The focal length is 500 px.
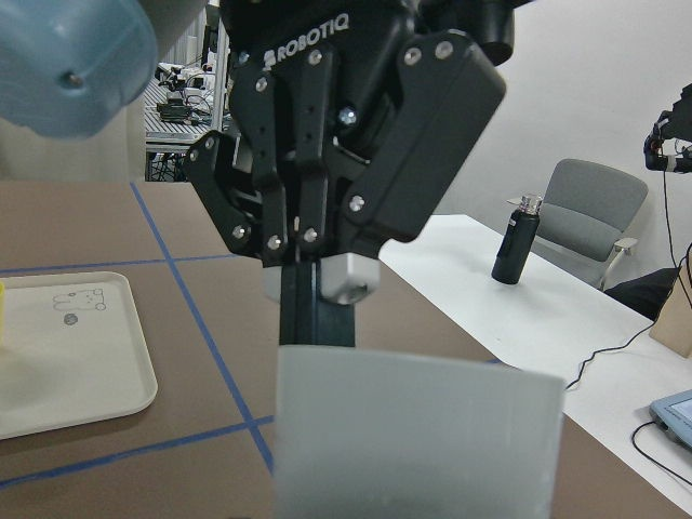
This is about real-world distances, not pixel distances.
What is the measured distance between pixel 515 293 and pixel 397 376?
1.193 metres

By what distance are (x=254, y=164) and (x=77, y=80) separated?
66 mm

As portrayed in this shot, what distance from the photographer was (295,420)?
129 millimetres

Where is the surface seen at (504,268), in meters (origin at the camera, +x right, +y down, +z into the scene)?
(0.398, 0.027, 1.266)

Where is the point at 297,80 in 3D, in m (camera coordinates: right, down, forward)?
(-0.018, -0.064, 0.182)

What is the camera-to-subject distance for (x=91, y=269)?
2.578 feet

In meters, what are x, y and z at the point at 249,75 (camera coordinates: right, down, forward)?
(-0.039, -0.072, 0.197)

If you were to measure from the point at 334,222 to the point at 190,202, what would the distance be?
1015 mm

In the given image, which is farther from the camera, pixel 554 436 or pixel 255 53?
pixel 255 53

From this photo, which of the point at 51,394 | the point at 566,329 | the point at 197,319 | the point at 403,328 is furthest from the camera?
the point at 566,329

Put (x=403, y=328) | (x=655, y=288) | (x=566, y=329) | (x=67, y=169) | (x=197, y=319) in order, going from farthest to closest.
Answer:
(x=67, y=169) > (x=655, y=288) > (x=566, y=329) > (x=403, y=328) > (x=197, y=319)

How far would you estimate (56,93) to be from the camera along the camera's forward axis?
174 mm

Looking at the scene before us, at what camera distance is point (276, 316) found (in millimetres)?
761

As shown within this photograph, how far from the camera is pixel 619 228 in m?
2.345

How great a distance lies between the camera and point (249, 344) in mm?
688

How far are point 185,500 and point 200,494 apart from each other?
0.014m

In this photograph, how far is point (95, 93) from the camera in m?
0.178

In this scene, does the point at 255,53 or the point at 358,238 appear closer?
the point at 358,238

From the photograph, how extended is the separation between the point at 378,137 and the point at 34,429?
502 mm

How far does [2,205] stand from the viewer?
0.925 meters

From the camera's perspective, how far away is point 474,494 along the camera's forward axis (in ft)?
0.393

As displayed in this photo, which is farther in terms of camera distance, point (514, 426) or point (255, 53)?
point (255, 53)

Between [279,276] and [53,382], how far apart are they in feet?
1.672
